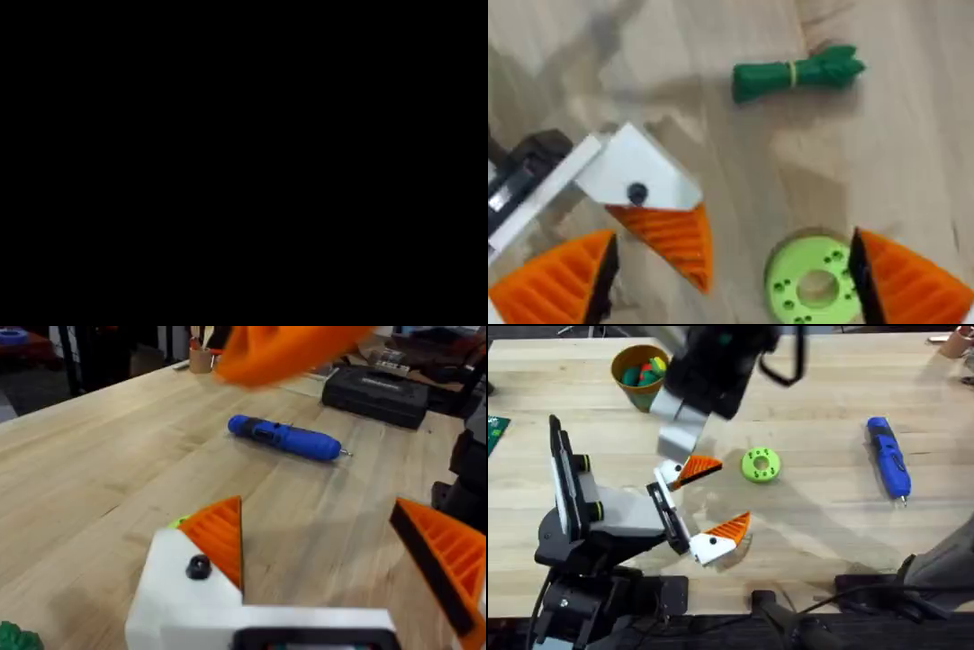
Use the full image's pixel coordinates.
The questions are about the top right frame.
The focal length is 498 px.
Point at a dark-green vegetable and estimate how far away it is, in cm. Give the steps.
Pixel: (798, 74)
Edges: (731, 83), (862, 63)
Size in the image = sqrt((862 - 731)^2 + (83 - 63)^2) = 133 px
True size ≈ 10.7 cm
Distance = focal length * true size / size in the image = 498 * 10.7 / 133 = 40.1 cm
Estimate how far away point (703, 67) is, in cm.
42.5
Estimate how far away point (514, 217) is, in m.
0.244
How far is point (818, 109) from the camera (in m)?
0.437
